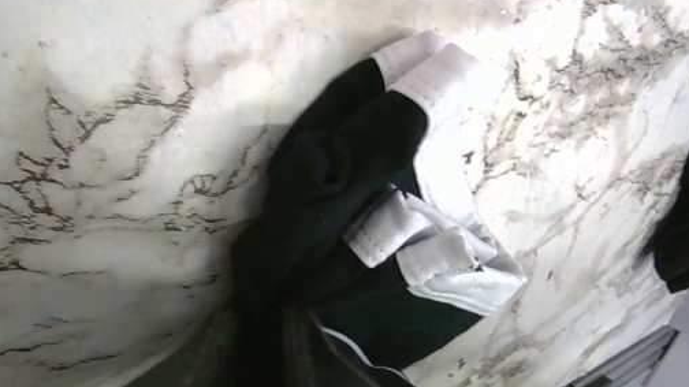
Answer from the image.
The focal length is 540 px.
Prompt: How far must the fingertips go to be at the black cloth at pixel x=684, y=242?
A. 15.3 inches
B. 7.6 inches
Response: A.

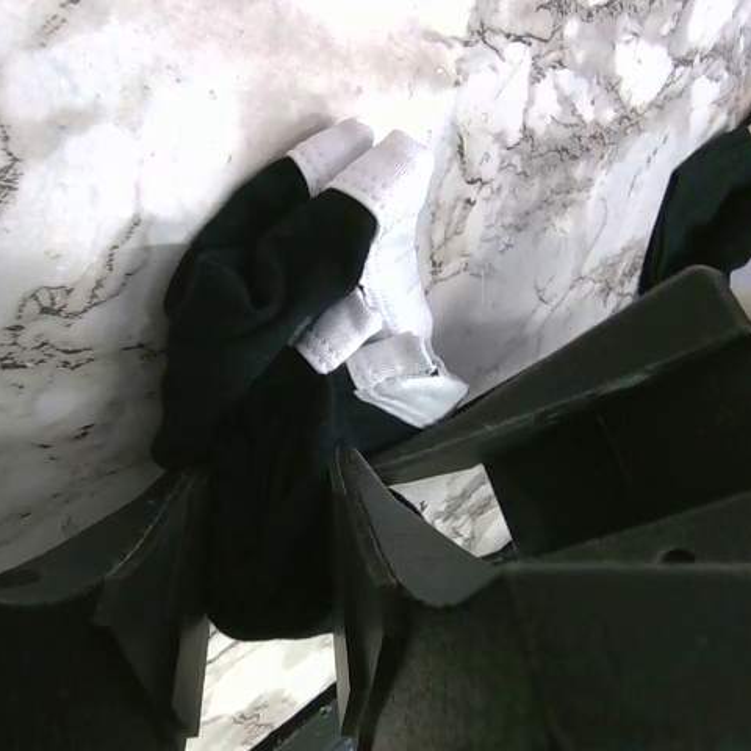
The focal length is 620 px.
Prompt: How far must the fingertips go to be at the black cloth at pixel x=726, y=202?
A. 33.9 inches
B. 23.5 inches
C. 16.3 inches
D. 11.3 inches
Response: C.

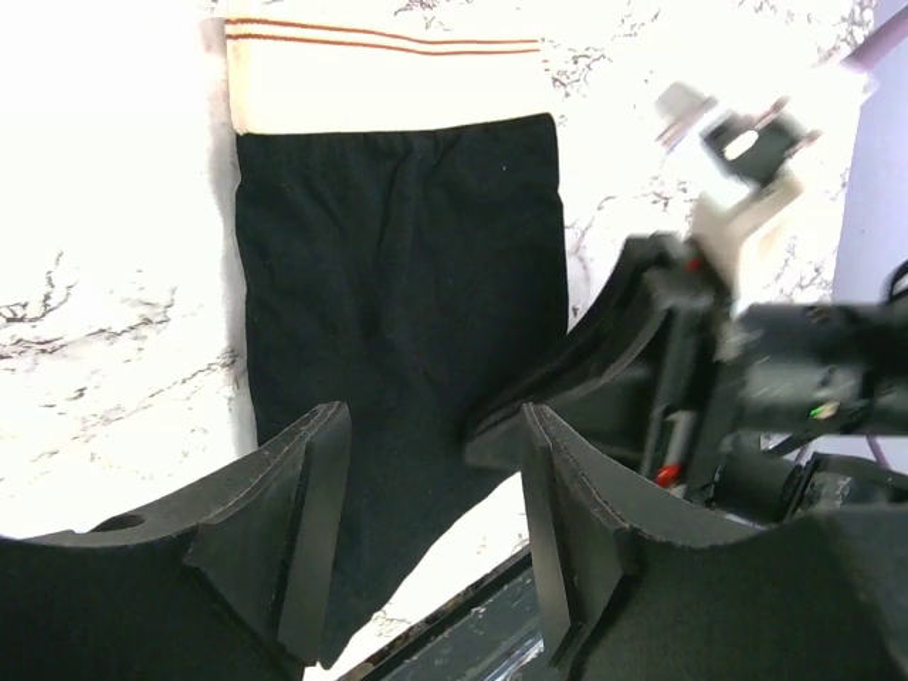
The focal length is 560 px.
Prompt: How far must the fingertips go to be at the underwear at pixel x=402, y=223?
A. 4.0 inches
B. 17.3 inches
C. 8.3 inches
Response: A.

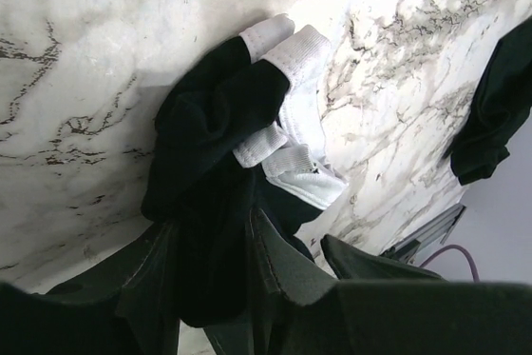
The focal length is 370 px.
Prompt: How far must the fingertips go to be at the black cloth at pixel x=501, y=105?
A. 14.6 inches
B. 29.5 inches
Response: A.

